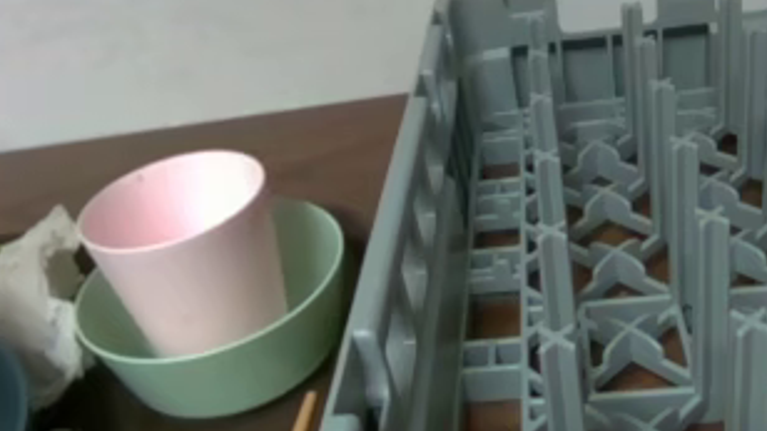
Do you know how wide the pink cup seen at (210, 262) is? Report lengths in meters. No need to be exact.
0.07
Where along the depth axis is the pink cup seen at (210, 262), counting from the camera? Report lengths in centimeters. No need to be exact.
31
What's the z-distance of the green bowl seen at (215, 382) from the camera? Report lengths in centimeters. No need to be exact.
32
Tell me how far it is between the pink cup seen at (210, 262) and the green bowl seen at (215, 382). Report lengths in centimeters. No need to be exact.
5
